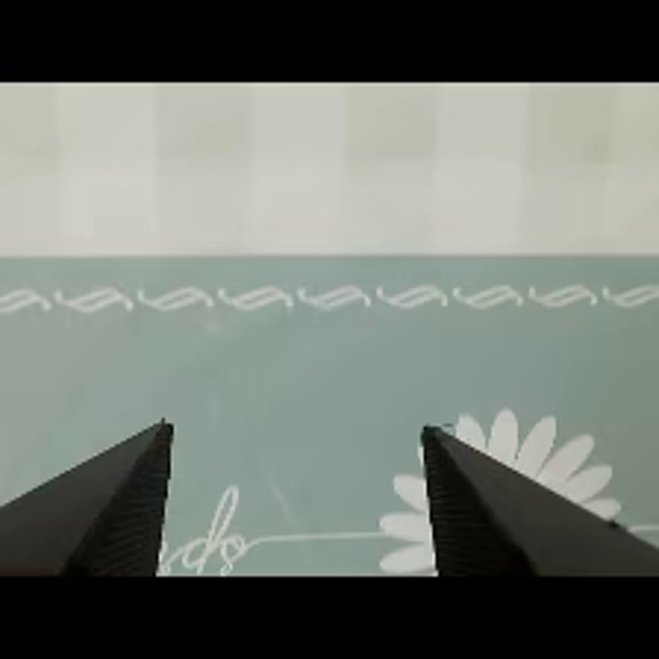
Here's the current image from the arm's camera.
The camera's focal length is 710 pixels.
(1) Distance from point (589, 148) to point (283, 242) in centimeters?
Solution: The real-world distance between point (283, 242) and point (589, 148) is approximately 13.9 centimetres.
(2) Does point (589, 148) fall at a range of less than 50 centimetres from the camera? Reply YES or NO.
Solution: YES
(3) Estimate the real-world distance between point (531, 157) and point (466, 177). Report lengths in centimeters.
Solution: Between point (531, 157) and point (466, 177), the distance is 2.9 centimetres.
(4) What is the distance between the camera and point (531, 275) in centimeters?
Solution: The camera is separated from point (531, 275) by 31.6 centimetres.
